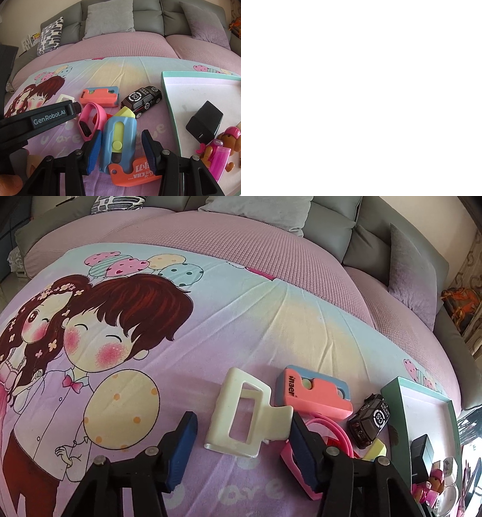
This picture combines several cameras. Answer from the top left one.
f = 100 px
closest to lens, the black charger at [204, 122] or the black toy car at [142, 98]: black charger
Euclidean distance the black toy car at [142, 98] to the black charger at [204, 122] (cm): 9.2
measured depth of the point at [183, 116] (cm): 13.8
